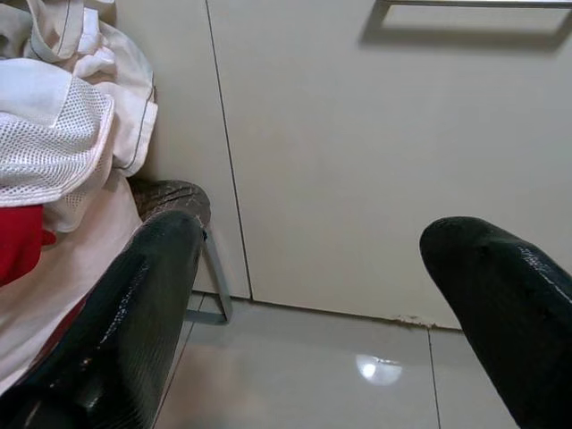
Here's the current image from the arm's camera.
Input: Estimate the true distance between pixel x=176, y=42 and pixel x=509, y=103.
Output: 37.8 cm
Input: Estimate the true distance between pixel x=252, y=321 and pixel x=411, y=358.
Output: 33.8 cm
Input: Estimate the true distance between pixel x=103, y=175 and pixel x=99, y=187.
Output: 1.1 cm
